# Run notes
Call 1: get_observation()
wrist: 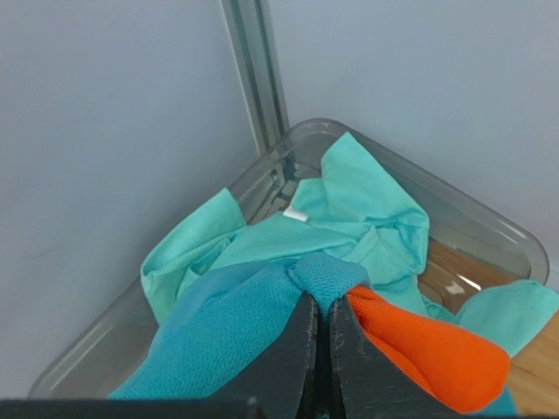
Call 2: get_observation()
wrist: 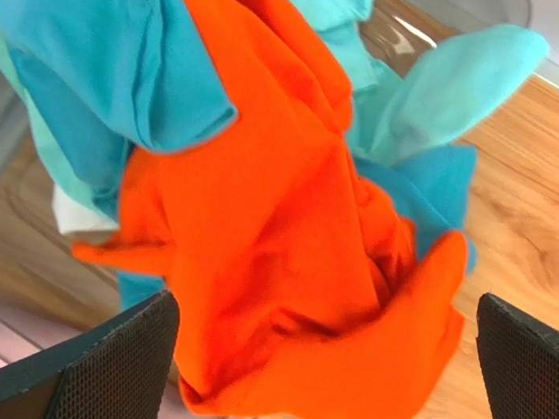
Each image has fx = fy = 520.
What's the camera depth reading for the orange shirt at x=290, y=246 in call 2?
roughly 27.6 cm
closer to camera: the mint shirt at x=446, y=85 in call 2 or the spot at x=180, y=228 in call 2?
the spot at x=180, y=228 in call 2
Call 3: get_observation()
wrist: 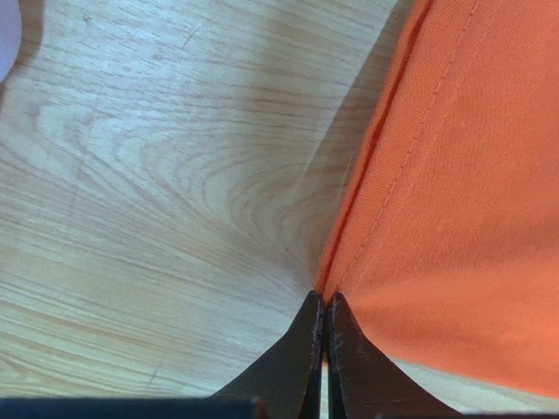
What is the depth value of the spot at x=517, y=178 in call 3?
roughly 14.8 cm
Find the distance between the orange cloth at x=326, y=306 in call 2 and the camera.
roughly 27.3 cm
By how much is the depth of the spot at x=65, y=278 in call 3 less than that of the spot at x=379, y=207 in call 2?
12.6 cm
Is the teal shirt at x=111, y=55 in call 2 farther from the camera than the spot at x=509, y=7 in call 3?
yes
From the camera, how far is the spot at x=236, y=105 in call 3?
roughly 13.9 cm
